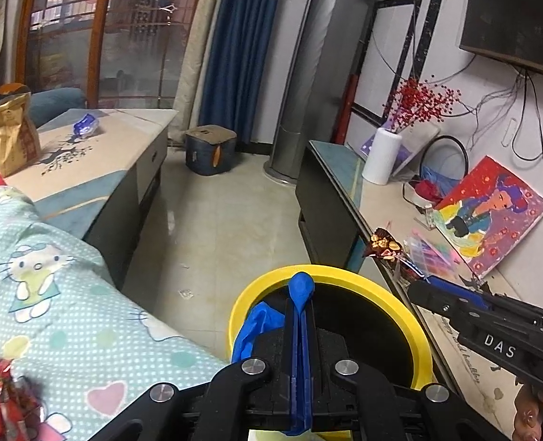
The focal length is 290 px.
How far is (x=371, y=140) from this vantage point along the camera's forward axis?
125.3 centimetres

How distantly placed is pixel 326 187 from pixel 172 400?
1000 mm

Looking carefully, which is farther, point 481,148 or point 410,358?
point 481,148

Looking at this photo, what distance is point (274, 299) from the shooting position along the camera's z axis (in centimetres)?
40.3

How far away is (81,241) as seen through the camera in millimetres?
333

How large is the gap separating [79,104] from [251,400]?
88.63 inches

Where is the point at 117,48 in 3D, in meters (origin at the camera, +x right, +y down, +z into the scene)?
(-1.245, -1.365, 1.775)

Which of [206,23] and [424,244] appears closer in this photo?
[424,244]

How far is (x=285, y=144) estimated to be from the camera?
1.782 m

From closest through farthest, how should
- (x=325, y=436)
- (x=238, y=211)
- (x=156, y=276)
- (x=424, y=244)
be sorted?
(x=325, y=436)
(x=424, y=244)
(x=156, y=276)
(x=238, y=211)

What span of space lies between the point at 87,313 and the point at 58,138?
1.107 meters

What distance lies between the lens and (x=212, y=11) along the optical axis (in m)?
1.476

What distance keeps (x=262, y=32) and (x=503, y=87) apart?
1.486 meters

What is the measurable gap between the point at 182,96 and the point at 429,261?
1760 mm

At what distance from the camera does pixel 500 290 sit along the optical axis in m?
0.580

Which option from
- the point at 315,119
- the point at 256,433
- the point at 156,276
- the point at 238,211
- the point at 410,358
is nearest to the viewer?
the point at 256,433

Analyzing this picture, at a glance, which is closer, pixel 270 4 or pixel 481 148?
pixel 481 148

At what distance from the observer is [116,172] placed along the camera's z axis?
77.6 cm

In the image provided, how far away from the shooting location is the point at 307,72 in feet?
5.023

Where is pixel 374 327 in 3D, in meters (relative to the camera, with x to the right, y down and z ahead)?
(0.160, 0.168, 0.414)

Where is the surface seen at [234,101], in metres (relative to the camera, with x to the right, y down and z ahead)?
(-0.256, -0.795, 1.831)

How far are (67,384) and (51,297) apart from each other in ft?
0.323

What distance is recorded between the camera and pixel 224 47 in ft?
5.352
